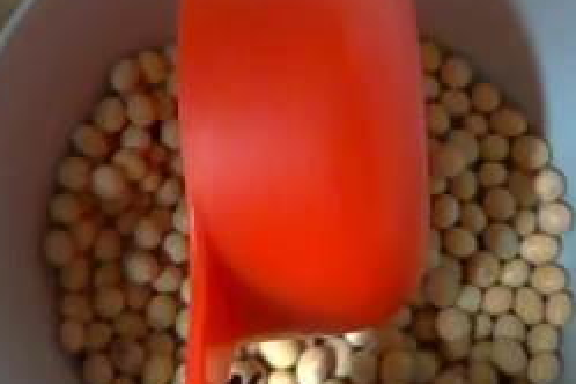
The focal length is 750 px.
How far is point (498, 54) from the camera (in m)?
0.136
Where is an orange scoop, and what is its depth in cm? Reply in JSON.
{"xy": [299, 40], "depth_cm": 9.5}
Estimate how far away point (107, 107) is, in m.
0.144
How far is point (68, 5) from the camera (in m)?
0.126
